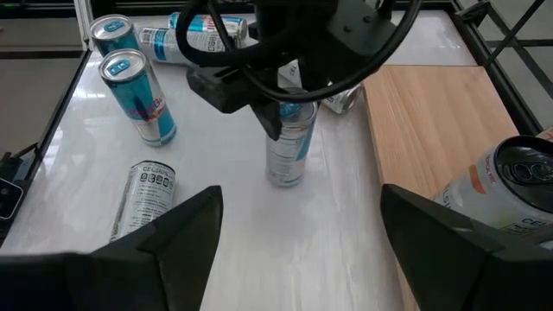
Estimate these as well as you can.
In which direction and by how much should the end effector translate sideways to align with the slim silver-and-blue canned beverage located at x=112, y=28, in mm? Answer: Looks like 215 mm left.
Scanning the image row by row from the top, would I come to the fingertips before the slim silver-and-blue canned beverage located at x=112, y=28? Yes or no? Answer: No.
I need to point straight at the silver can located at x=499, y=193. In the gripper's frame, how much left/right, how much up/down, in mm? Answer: You'd move 129 mm right and 28 mm down.
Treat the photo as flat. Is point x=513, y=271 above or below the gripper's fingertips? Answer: Point x=513, y=271 appears below the gripper's fingertips in the photo.
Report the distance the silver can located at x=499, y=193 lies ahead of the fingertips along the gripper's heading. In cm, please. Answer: Approximately 5.7 cm.
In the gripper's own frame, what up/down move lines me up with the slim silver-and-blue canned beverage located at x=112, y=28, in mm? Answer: It's 80 mm up.
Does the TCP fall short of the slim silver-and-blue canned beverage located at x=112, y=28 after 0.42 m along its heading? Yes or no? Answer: no
